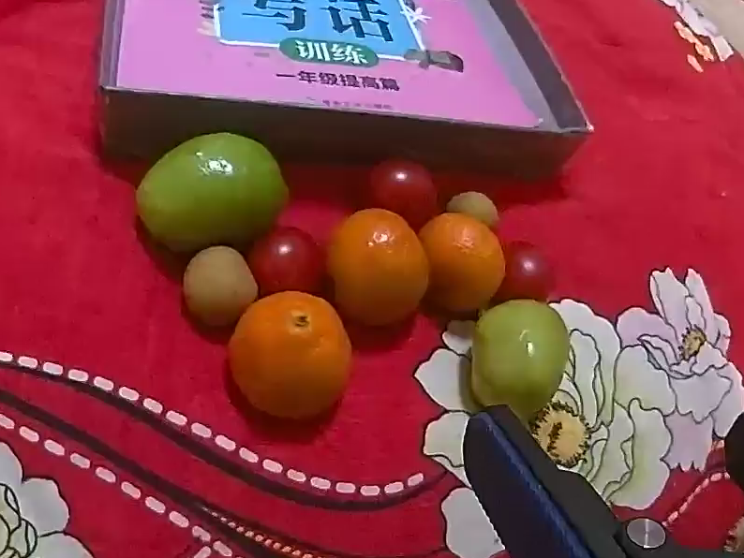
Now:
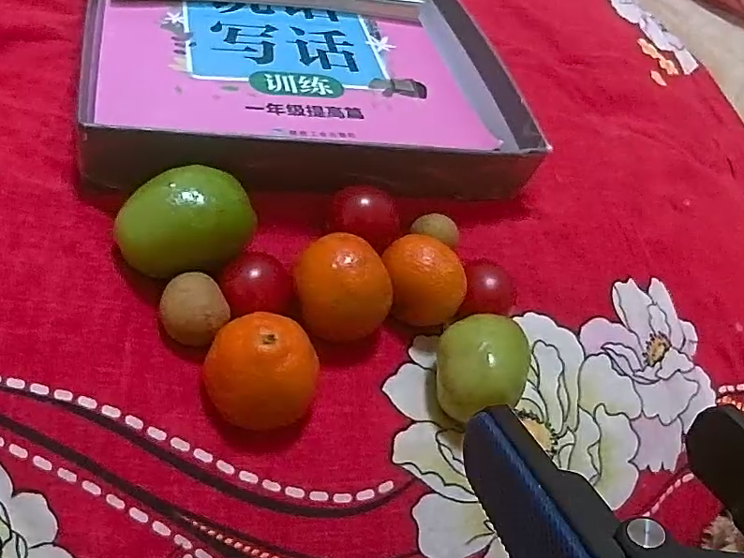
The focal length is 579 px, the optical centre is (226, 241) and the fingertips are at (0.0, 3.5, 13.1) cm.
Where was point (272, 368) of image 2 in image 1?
[302, 352]
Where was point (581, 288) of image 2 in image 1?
[619, 276]
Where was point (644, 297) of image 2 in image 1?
[681, 288]
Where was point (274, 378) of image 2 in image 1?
[303, 363]
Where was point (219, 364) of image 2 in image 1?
[246, 346]
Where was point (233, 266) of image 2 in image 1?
[263, 241]
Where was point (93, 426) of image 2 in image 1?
[109, 409]
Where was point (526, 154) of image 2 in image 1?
[566, 134]
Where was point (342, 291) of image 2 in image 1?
[377, 271]
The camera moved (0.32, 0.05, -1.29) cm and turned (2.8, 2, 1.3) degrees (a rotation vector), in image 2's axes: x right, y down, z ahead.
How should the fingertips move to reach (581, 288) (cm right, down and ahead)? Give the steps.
Match in image 1: (619, 276)
Lens distortion: too large to triangulate
Depth ≈ 24.7 cm
Right of the camera ≈ 17.5 cm
Down from the camera ≈ 2.3 cm
From the fingertips = (right, down, depth) - fingertips = (17.5, 2.3, 24.7) - (0.0, 3.5, 13.1) = (17.5, -1.2, 11.6) cm
Is that point where the fingertips would close? no
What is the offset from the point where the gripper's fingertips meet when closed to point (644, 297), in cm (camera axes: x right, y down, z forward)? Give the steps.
Match in image 1: (681, 288)
Lens distortion: too large to triangulate
Depth ≈ 24.7 cm
Right of the camera ≈ 22.1 cm
Down from the camera ≈ 2.9 cm
From the fingertips = (right, down, depth) - fingertips = (22.1, 2.9, 24.7) - (0.0, 3.5, 13.1) = (22.1, -0.6, 11.6) cm
Is that point where the fingertips would close? no
